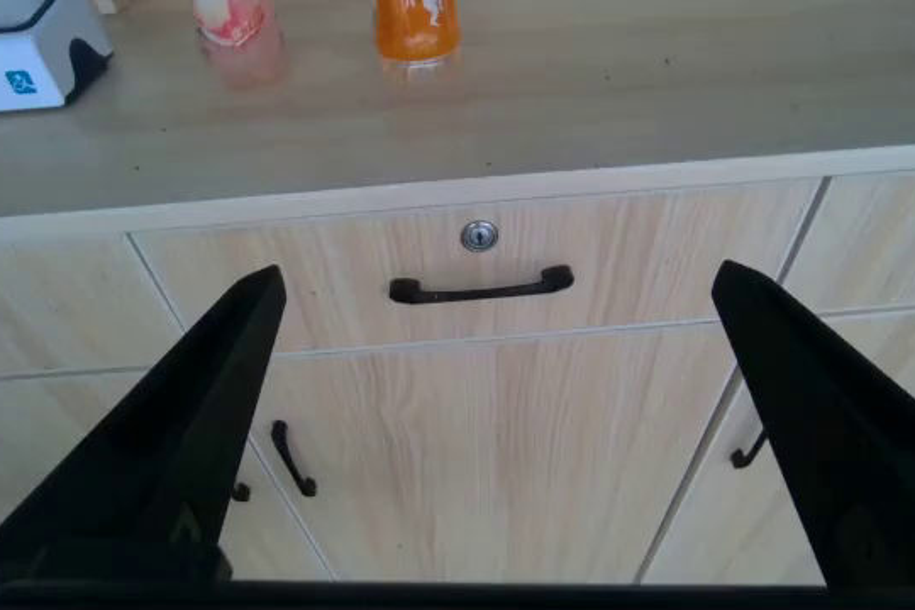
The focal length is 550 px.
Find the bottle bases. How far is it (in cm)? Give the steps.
Position in the image: (417, 27)
Opposite edges: (375, 33), (460, 33)
Apparent size = 460 - 375 = 85 px
Real size ~ 6.5 cm
Depth = focal length * real size / apparent size = 550 * 6.5 / 85 = 42.1 cm
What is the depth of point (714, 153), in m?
0.339
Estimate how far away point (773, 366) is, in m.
0.101
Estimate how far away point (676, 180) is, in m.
0.331
